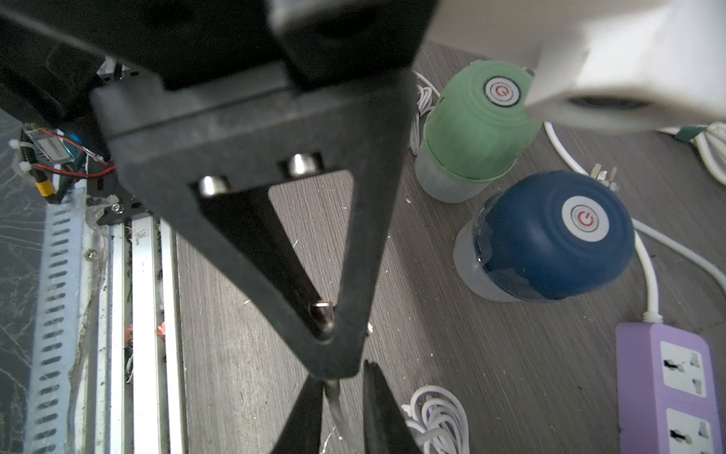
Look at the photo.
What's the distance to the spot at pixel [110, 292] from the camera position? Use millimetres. The camera is 261 millimetres from the spot at pixel [110, 292].
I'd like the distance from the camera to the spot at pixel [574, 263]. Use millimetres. Somewhere near 156 millimetres.
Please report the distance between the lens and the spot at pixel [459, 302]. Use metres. It's roughly 0.256 metres from the lens.
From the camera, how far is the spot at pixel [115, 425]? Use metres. Maybe 0.225 metres.
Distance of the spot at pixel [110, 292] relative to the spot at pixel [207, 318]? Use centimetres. approx 10.7 centimetres
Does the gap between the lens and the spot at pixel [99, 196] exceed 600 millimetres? no
